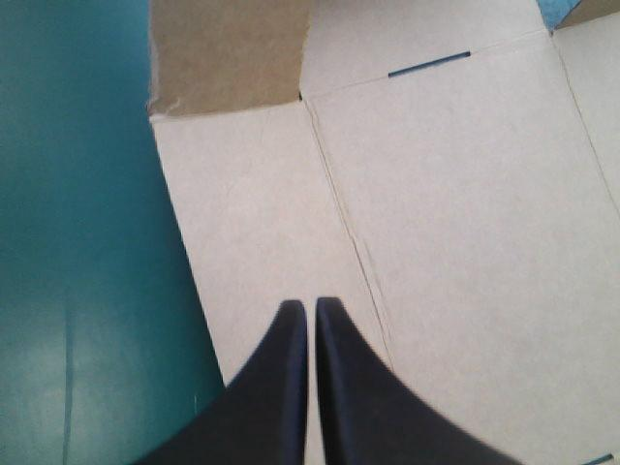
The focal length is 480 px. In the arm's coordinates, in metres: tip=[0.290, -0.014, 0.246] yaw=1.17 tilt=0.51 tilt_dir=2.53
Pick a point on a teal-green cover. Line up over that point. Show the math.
Teal-green cover: at (108, 367)
Going straight down, the gripper lands at: (277, 300)
Offset right in the image ≈ -0.097 m
Offset up in the image ≈ -0.035 m
Image right, in the arm's axes = (cos(yaw), sin(yaw)) = (cos(1.17), sin(1.17)) = (0.390, 0.921)
Image up, in the arm's axes = (-sin(yaw), cos(yaw)) = (-0.921, 0.390)
Move = offset right × image right + offset up × image up = -0.097 × (0.390, 0.921) + (-0.035) × (-0.921, 0.390) = (-0.006, -0.103) m
Target = tip + move = (0.290, -0.014) + (-0.006, -0.103) = (0.284, -0.117) m
Distance to move = √((-0.006)² + (-0.103)²) = 0.103 m
Already lined up (within 0.02 m)? 0.103 ≥ 0.02, so no
